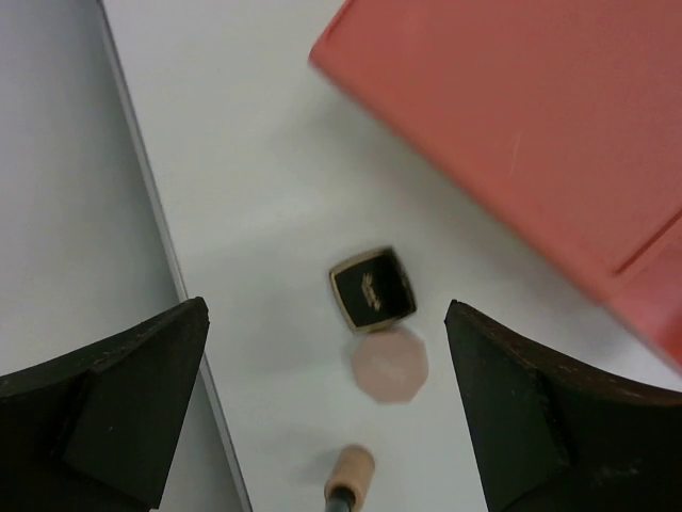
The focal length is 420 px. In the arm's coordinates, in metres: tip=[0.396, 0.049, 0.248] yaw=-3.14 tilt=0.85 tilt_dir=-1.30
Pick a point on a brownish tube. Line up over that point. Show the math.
Brownish tube: pixel (354, 469)
Going straight down, the gripper lands at: (412, 262)
Error right in the picture ~ -0.048 m
Error up in the picture ~ -0.186 m
Picture right, in the arm's axes = (cos(yaw), sin(yaw)) = (cos(-3.14), sin(-3.14)) = (-1.000, -0.002)
Picture up, in the arm's axes = (-sin(yaw), cos(yaw)) = (0.002, -1.000)
Move = error right * picture right + error up * picture up = -0.048 * (-1.000, -0.002) + (-0.186) * (0.002, -1.000) = (0.048, 0.186) m
New position = tip + move = (0.396, 0.049) + (0.048, 0.186) = (0.444, 0.235) m
Length of the move = sqrt(0.048**2 + 0.186**2) = 0.192 m
Lined up to begin with (within 0.02 m)? 0.192 >= 0.02, so no
